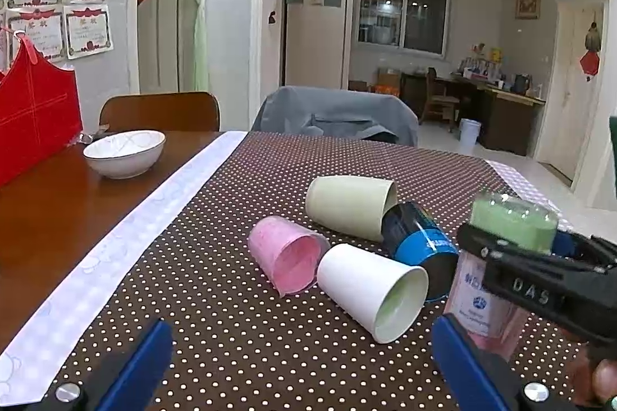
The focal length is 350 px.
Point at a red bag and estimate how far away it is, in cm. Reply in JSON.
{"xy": [30, 119], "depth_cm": 61.8}
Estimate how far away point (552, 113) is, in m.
3.024
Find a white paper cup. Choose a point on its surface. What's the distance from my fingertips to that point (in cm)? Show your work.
Where the fingertips would meet: pixel (299, 315), depth ≈ 13.1 cm
White paper cup: pixel (379, 291), depth ≈ 26.4 cm
Ahead = object depth − fingertip depth = 26.4 − 13.1 = 13.3 cm
Right of the fingertips ≈ 6.3 cm
Down from the fingertips ≈ 1.7 cm
Total distance = √(ahead² + right² + down²) = √(13.3² + 6.3² + 1.7²) = 14.8 cm
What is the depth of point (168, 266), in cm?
37.0
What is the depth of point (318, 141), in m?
0.791
